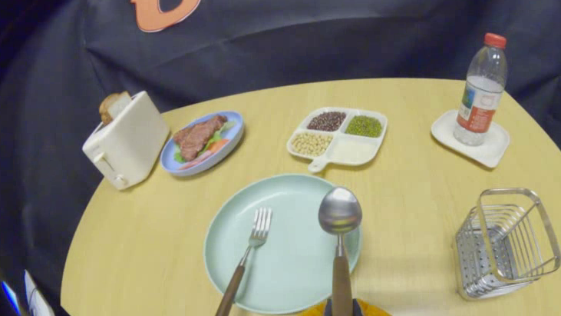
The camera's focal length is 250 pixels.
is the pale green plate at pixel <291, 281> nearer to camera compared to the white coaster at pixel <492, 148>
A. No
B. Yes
B
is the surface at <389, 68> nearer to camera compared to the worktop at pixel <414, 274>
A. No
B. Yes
A
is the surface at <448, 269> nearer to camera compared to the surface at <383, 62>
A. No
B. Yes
B
